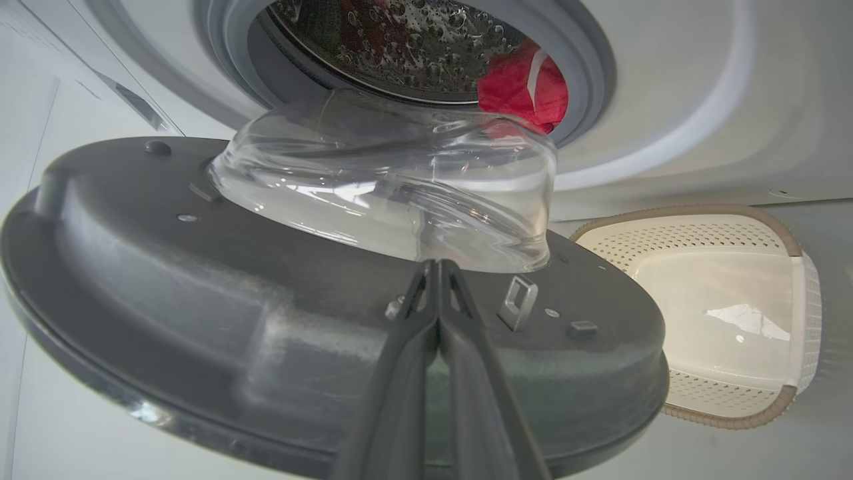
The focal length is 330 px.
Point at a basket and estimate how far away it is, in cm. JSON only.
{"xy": [715, 257], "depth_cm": 40.9}
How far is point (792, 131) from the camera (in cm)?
19.3
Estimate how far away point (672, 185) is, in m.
0.316
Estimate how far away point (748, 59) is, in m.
0.162
